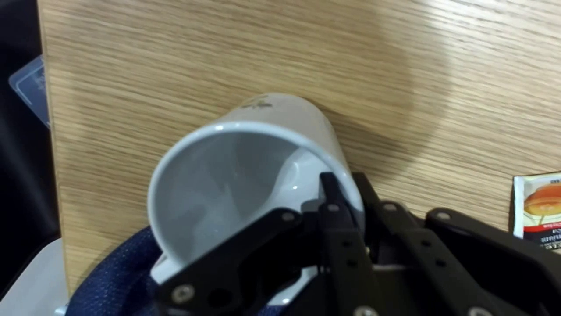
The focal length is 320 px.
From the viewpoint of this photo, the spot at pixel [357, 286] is 78 mm away.
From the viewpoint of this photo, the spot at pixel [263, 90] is 204 mm away.
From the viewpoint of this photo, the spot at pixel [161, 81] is 207 mm away.
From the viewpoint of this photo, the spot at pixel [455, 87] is 194 mm away.
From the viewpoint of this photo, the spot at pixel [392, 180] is 223 mm away.
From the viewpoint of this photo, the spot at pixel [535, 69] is 186 mm away.
